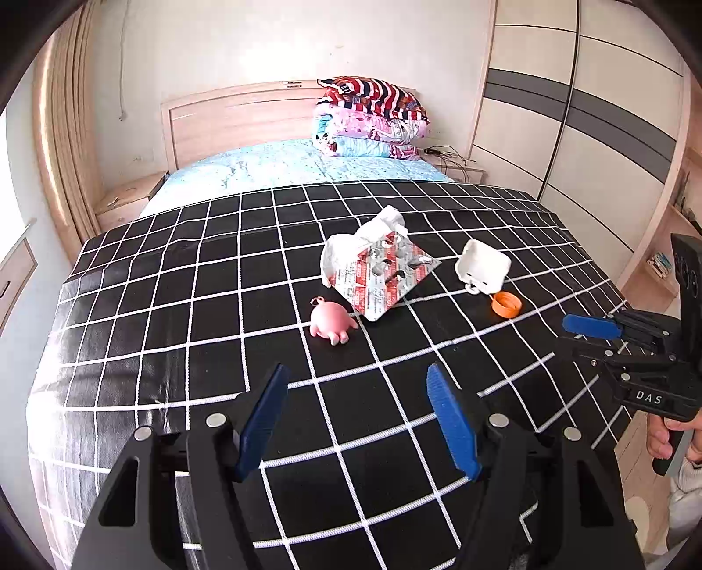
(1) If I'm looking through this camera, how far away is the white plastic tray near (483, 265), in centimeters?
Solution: approx. 28.1 cm
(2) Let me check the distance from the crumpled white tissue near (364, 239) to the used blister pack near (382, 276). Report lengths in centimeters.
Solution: approx. 4.8 cm
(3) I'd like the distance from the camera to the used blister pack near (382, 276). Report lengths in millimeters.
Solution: approx. 237 mm
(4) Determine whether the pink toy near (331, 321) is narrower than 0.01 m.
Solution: no
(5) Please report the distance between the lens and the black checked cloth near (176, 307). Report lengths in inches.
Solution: approx. 8.2 in
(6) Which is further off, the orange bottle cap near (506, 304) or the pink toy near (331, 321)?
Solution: the orange bottle cap
